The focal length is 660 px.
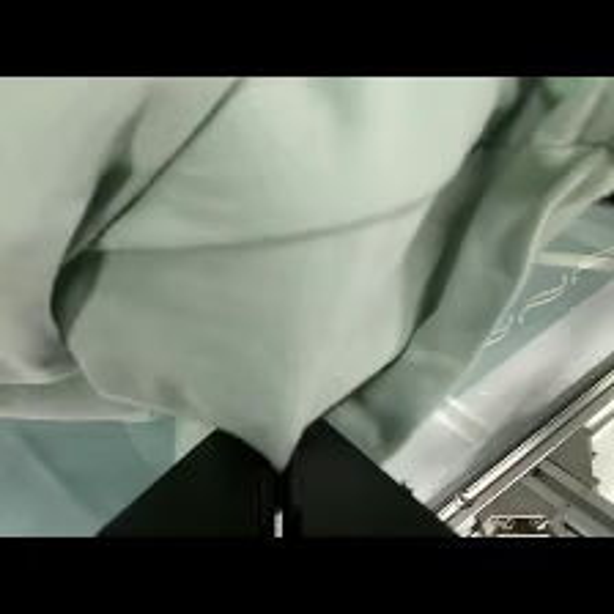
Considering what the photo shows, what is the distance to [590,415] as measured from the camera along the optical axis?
1.177 ft

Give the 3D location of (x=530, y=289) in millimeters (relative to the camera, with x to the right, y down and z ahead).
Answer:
(111, -13, 300)

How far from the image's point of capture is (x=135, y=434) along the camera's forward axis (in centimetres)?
23.9

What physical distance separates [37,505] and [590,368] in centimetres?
27.5

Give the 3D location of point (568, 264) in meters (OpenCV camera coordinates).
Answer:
(0.132, -0.025, 0.307)

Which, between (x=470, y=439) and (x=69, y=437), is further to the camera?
(x=470, y=439)

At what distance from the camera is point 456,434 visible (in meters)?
0.311

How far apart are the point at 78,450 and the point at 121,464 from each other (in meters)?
0.018

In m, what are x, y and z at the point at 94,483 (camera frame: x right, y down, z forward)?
(-0.069, 0.060, 0.237)

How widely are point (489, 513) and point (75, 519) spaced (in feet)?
0.707

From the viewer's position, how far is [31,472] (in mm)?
225

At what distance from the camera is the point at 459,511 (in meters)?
0.334

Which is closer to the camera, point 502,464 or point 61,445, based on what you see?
point 61,445

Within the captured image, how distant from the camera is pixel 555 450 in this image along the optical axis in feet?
1.171

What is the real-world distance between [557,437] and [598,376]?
0.039m

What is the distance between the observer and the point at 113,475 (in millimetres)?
240

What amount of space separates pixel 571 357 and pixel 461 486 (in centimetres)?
8.6

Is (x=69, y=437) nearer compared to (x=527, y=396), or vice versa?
(x=69, y=437)

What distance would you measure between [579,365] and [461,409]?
79mm

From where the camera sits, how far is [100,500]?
24.1 centimetres

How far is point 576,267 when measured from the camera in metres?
0.310
